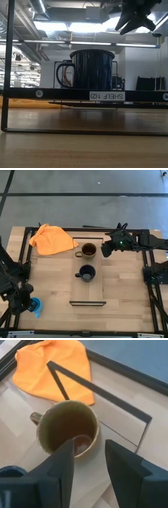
Is the thin dark rail at 99,391 on the left or right of the gripper as seen in the photo? -> Right.
what's the forward distance to the brown mug at 66,428 from the fingertips along the gripper's axis -> About 18.5 cm.
how much to nudge the hand left or right for the brown mug at 66,428 -> Left: 2.9 cm.
Given the wrist camera frame, should the end effector be moved up or down to point directly at the thin dark rail at 99,391? -> Up.
Going 30 cm along the direction the fingers point: short of the thin dark rail at 99,391 still? -> No.
